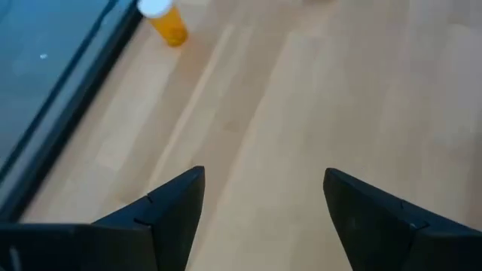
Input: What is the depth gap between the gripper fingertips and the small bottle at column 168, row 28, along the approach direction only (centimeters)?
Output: ~26.8 centimetres.
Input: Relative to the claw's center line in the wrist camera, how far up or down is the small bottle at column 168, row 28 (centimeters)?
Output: Up: 8.2 centimetres.
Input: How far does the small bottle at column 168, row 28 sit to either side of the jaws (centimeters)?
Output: Left: 11.4 centimetres.
